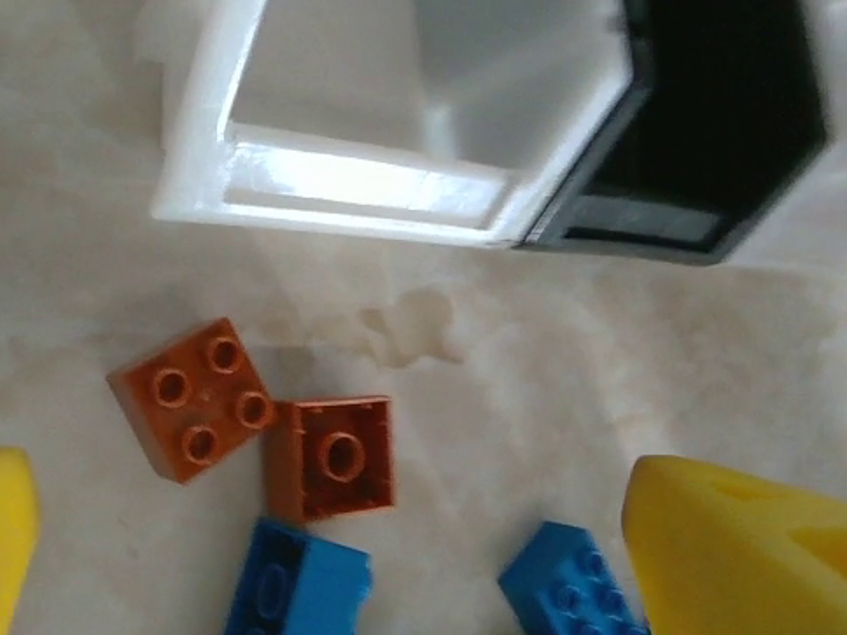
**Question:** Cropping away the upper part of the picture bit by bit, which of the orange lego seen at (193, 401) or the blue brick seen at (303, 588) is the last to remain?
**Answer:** The blue brick.

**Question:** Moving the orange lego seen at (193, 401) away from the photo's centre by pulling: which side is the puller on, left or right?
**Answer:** Left.

